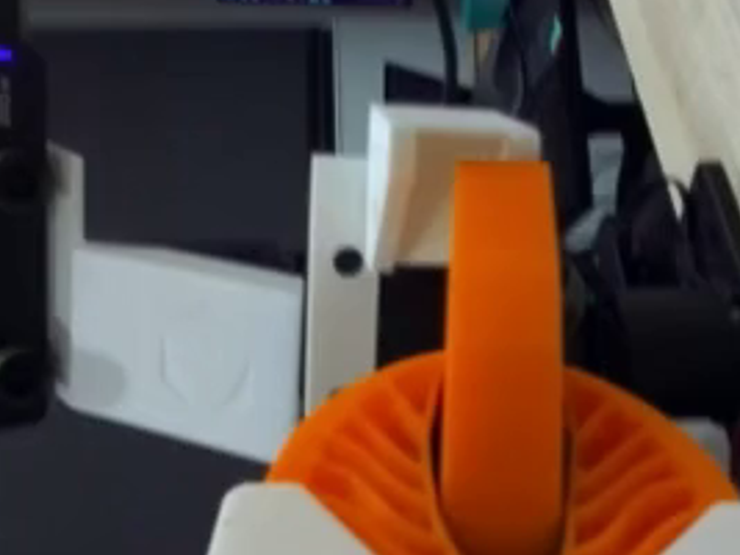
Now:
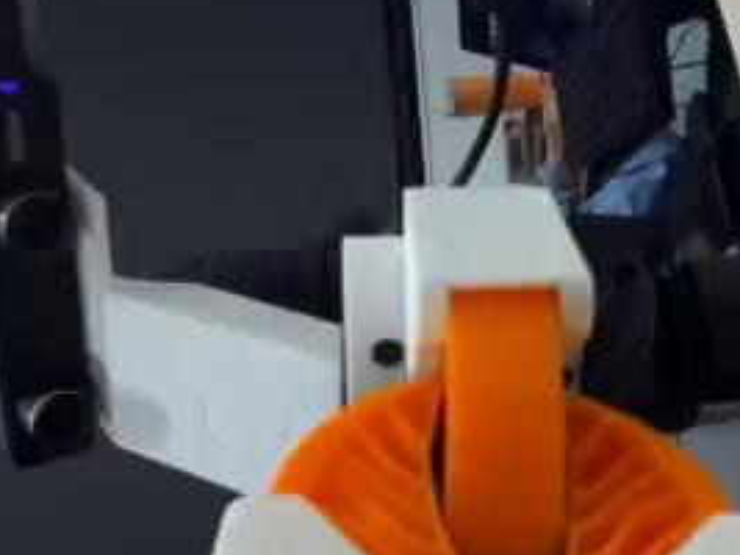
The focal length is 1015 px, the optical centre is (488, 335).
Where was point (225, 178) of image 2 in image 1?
hidden
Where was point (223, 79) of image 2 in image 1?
[142, 183]
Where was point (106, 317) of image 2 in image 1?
[73, 275]
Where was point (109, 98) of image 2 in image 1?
hidden
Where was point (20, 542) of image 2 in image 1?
out of view
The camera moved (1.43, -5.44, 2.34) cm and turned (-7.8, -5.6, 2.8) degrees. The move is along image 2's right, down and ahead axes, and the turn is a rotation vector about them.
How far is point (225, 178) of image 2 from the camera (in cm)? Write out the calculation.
Match in image 1: hidden, so can't triangulate
Depth ≈ 247.0 cm
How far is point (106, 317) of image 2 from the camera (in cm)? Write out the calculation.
Match in image 1: (73, 275)
Lens distortion: small
With the camera's turn undone = (73, 275) rotated by (7.8, 5.6, -2.8) degrees = (174, 157)
Parallax in y = 157 - 317 = -160 px
Pixels from centre = 157 - 335 = -178 px
Depth = (focal length * move down - pixels from centre * move ahead) / parallax = (1015 * (-5.44) - (-178) * 2.34) / (-160) = (-5521.6 - (-416.52)) / (-160) = -5105.08 / (-160) = 31.9 cm
